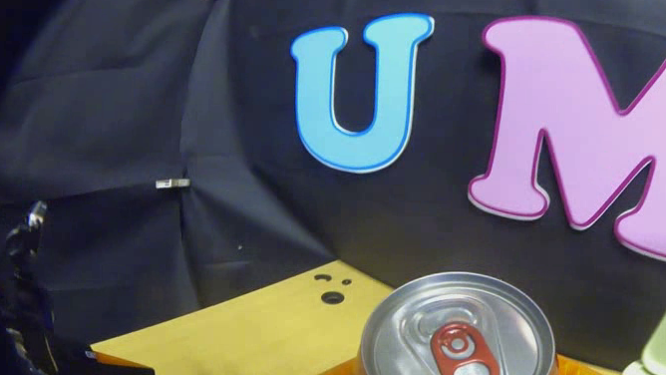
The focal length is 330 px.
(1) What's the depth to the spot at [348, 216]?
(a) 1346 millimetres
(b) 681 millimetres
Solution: b
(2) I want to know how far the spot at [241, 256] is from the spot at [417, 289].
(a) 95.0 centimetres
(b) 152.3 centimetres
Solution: a
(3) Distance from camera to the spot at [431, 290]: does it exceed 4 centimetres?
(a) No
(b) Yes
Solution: b
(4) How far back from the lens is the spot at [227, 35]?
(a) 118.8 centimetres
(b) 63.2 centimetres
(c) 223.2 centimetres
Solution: b
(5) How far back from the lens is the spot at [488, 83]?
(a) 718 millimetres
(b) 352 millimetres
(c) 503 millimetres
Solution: b
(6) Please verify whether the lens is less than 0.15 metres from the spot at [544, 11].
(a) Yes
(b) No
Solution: b
